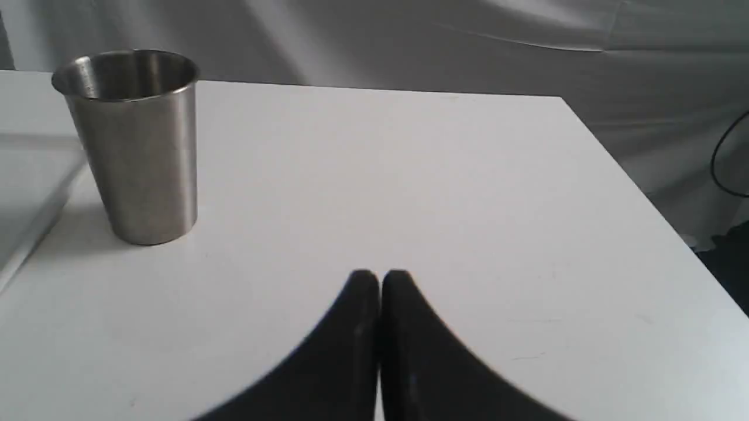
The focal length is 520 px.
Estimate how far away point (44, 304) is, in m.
0.326
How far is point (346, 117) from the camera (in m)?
0.599
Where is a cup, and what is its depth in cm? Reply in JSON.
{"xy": [135, 145], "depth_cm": 33.0}
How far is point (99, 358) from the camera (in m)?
0.299
